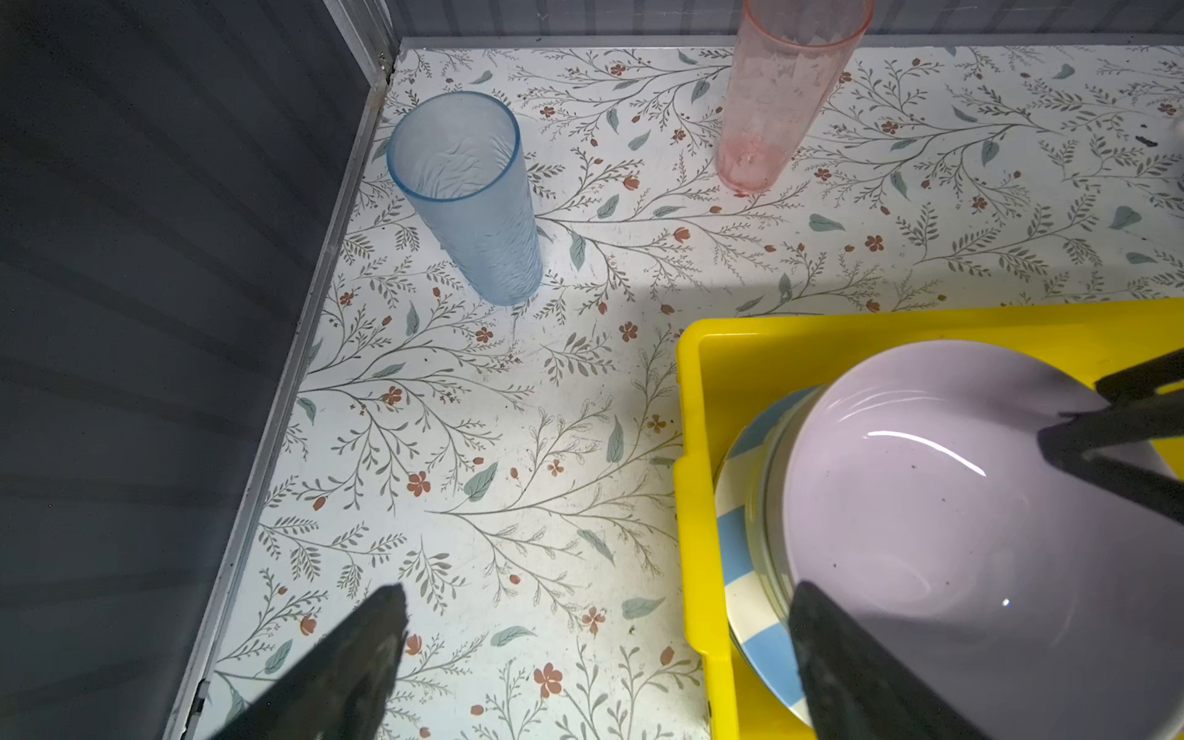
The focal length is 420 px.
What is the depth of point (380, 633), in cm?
8.5
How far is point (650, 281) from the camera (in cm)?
37.7
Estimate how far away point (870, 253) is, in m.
0.373
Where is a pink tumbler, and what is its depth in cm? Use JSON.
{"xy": [779, 96], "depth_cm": 30.2}
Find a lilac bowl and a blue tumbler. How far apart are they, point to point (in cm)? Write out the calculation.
Lilac bowl: pixel (929, 512), depth ≈ 22.0 cm
Blue tumbler: pixel (473, 199), depth ≈ 24.5 cm
Difference in the image plane ≈ 29.7 cm
Depth difference = 24.5 − 22.0 = 2.5 cm
Distance = √(difference in the image plane² + depth difference²) = √(29.7² + 2.5²) = 29.8 cm
